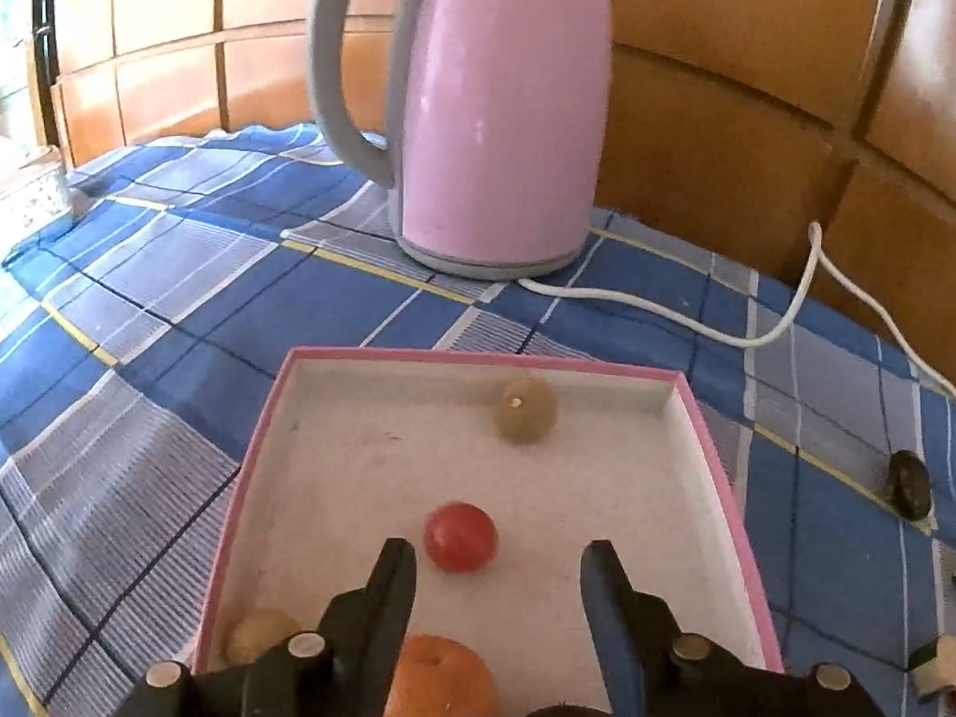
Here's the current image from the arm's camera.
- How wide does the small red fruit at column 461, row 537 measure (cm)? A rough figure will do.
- 3 cm
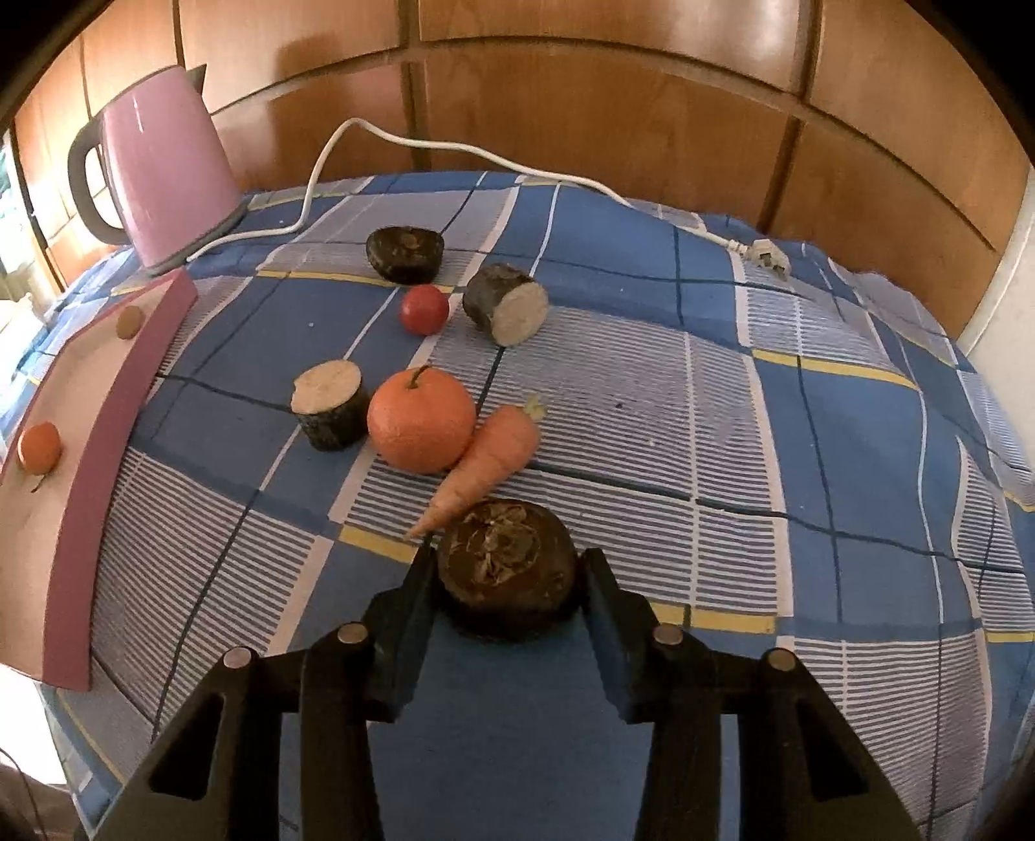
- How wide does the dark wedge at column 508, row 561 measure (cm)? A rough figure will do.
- 4 cm
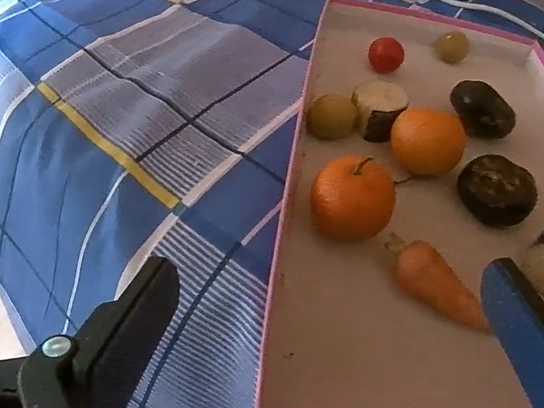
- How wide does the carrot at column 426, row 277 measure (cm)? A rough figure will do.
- 2 cm
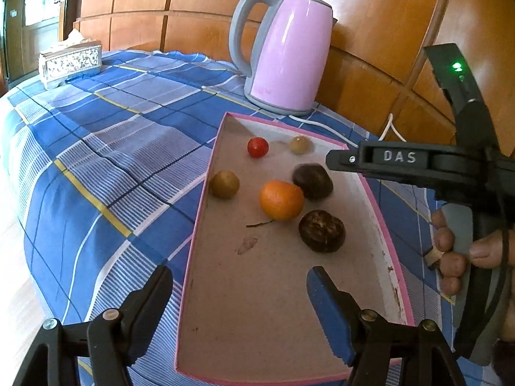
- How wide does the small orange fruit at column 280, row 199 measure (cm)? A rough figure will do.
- 4 cm
